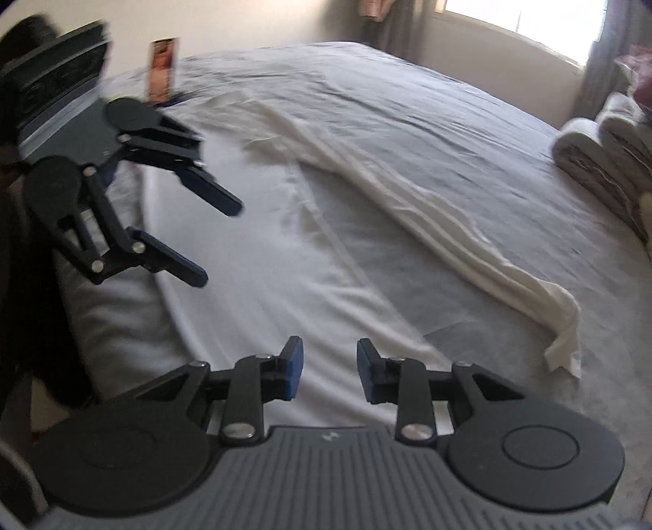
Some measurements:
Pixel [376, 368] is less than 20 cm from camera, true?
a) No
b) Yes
b
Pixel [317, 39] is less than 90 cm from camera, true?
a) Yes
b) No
b
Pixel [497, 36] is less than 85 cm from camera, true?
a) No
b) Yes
a
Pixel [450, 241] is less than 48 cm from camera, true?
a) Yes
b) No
a
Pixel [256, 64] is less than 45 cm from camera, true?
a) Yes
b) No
b
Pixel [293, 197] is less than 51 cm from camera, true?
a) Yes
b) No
a
